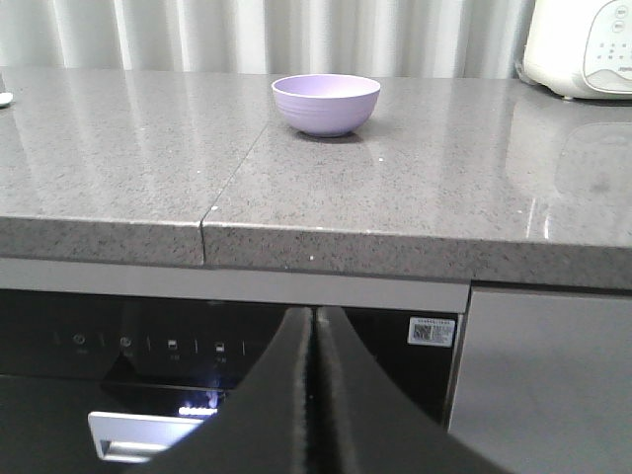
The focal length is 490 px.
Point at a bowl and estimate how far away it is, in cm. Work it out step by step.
Position in the image: (321, 104)
Edge pixels: (276, 105), (374, 105)
Apparent size = 374 − 276 = 98 px
Physical size ≈ 11.4 cm
Depth = focal length × physical size ÷ apparent size = 490 × 11.4 ÷ 98 = 57.0 cm
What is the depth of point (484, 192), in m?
0.454
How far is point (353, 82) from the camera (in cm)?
64.5
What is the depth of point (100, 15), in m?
0.990
